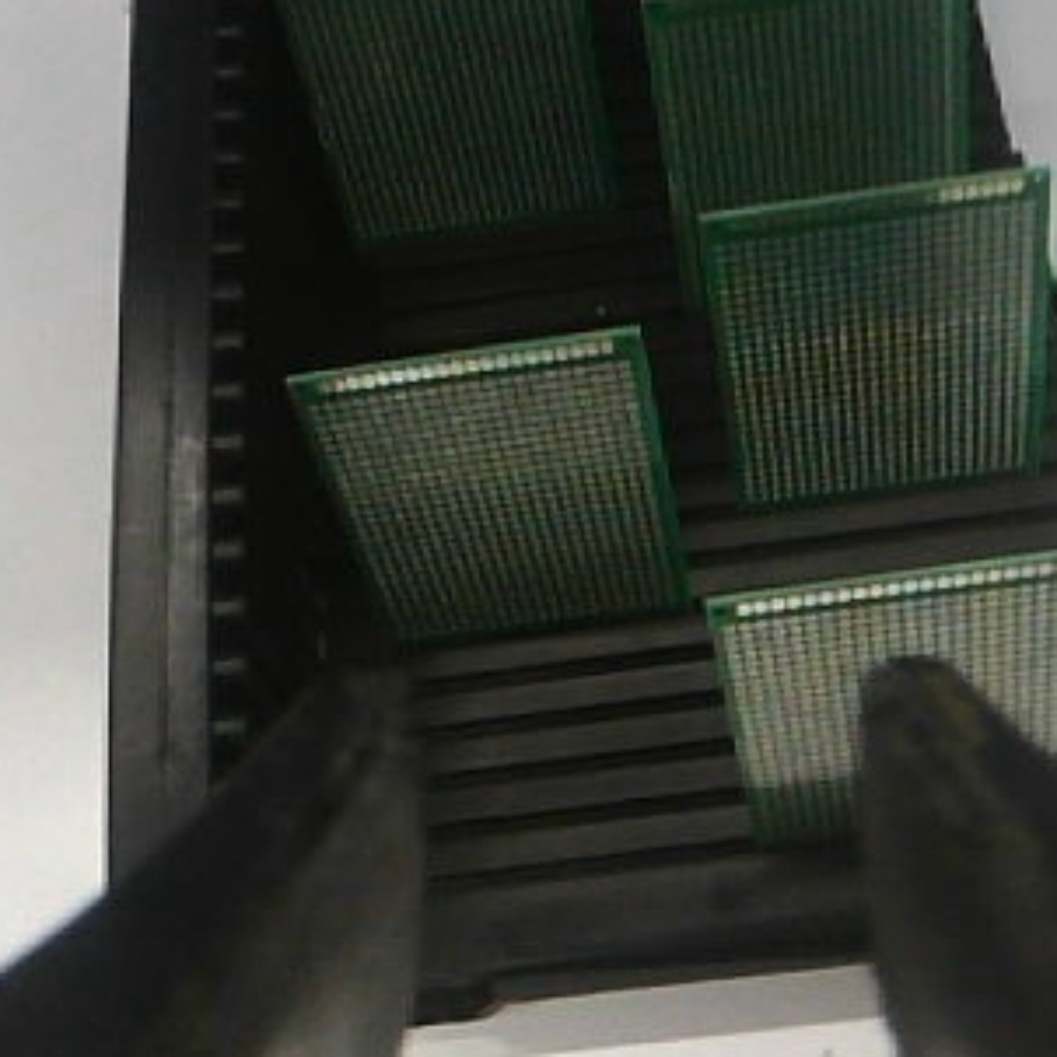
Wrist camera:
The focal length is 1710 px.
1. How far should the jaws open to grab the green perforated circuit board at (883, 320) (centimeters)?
6.1
